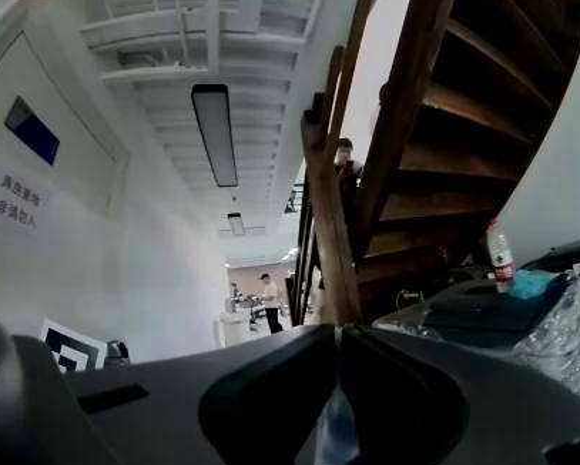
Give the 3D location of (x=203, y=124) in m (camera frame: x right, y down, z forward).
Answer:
(-0.567, -0.658, 1.263)

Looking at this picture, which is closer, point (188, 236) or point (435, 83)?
point (435, 83)

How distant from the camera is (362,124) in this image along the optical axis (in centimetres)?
122.6

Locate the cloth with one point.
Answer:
[331, 464]

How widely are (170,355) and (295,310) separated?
1608 mm

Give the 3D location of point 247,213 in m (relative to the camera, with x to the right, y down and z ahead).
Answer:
(-0.791, -0.348, 4.015)

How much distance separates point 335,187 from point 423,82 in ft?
2.512

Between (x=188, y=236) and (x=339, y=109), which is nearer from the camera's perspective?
(x=339, y=109)

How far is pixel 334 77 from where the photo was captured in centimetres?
98.8

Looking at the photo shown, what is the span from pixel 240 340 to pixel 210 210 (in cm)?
212.4

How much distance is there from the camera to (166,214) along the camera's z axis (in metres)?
1.963

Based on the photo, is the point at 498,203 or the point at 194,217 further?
the point at 194,217

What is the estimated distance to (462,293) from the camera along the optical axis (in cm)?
58.0

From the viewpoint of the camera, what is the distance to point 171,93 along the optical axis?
1.334 metres

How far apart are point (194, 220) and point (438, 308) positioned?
3049 mm

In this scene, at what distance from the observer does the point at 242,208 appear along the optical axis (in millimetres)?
3775

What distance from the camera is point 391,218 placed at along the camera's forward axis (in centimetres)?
95.4

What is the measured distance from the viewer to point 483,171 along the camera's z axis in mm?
859
